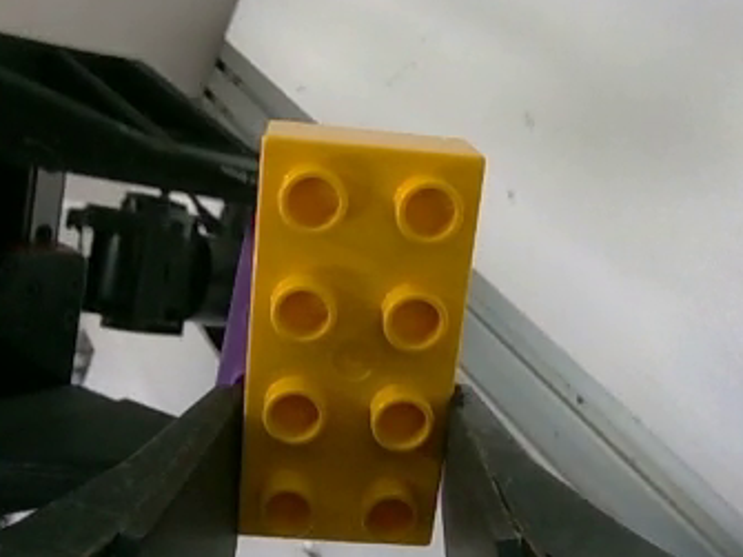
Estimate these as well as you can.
1. Once the picture is rotated 180 degrees, which would have the smaller top-origin y pixel value, the yellow lego at pixel <364, 238> or the rounded yellow brick at pixel <404, 418>?
The rounded yellow brick.
2. Would the yellow lego at pixel <364, 238> fit inside a box that only just holds the rounded yellow brick at pixel <404, 418>?
No.
3. If you wanted to hide one of these under the other, which would go underneath, the rounded yellow brick at pixel <404, 418> or the yellow lego at pixel <364, 238>?
The rounded yellow brick.
